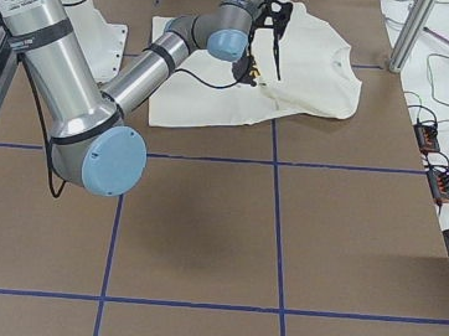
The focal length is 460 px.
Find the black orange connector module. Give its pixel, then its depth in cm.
(427, 137), 137.9 cm
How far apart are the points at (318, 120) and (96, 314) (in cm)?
80.3
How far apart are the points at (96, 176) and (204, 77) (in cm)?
79.3
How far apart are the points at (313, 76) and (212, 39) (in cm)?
59.3
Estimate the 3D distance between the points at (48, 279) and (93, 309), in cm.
13.1
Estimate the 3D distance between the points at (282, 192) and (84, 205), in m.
0.505
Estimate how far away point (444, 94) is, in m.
1.530
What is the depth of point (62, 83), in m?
0.677
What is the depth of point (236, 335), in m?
0.978
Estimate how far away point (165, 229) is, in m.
1.119
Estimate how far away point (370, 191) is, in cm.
118.9
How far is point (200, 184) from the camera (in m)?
1.195
